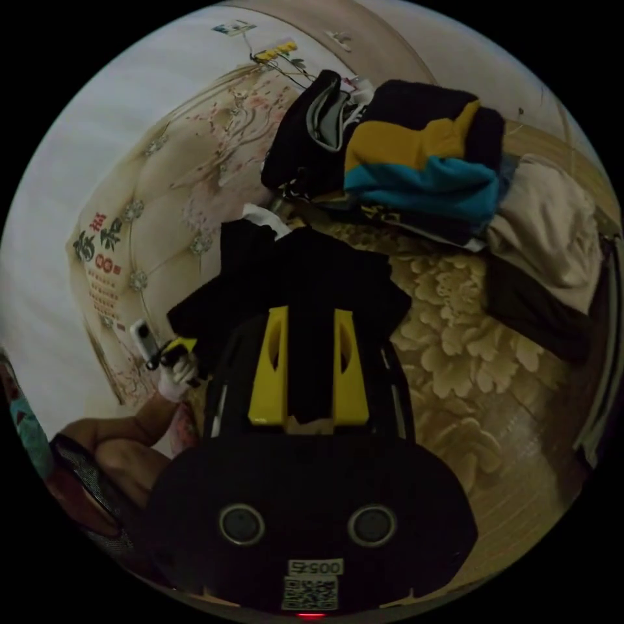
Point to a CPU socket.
I can't tell, because I don't see any CPU socket.
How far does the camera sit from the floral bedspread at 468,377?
256 millimetres.
